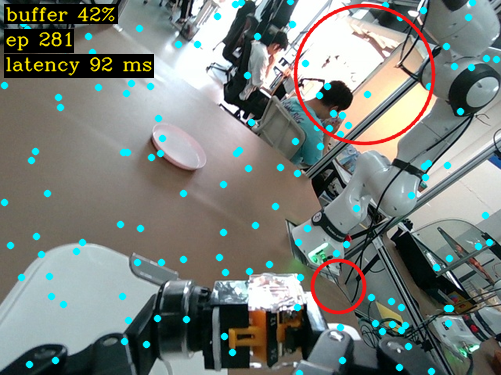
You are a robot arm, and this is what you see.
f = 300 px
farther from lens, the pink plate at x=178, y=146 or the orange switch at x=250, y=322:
The pink plate.
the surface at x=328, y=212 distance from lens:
1.001 metres.
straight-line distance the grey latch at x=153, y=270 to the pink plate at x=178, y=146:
0.776 metres.
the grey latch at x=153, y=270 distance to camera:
0.226 metres.
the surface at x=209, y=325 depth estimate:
0.125 metres.
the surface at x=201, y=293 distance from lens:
0.136 metres.
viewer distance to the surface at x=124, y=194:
0.665 metres.
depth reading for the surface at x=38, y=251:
0.458 metres.
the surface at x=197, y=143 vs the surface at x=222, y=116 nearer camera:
The surface at x=197, y=143.
